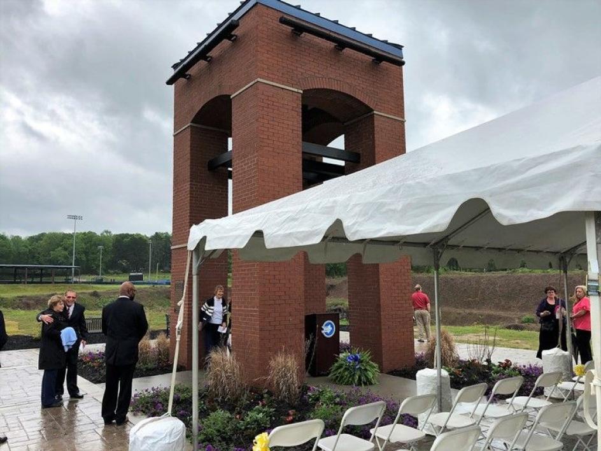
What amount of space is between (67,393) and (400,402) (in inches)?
223

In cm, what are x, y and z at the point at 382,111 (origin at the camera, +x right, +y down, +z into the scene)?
(179, -247, 1002)

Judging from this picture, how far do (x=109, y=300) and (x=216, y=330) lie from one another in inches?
1417

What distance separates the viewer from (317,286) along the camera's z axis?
12.0m

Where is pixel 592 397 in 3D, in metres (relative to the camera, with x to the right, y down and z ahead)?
(1.96, 1.15, 3.09)

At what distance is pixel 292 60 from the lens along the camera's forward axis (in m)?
8.83

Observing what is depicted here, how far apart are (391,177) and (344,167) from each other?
7.64m

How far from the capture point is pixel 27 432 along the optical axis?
233 inches

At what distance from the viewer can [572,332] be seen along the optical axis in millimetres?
9805

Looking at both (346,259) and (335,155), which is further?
(335,155)

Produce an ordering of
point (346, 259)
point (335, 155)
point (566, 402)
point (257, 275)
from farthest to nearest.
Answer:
point (335, 155), point (257, 275), point (346, 259), point (566, 402)

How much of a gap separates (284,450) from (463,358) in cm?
680

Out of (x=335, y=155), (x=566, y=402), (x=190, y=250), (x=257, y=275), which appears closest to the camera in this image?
(x=566, y=402)

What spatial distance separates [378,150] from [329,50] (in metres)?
2.28

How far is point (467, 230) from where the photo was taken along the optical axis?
19.0ft

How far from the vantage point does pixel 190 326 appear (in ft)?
33.4

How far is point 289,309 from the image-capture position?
8.08 meters

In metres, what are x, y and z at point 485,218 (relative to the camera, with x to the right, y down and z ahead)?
(2.13, -0.08, 5.31)

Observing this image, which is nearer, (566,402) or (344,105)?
(566,402)

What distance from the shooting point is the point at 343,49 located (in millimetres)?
9469

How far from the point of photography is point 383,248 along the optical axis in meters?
5.96

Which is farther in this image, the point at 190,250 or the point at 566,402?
the point at 190,250

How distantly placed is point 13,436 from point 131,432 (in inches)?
101
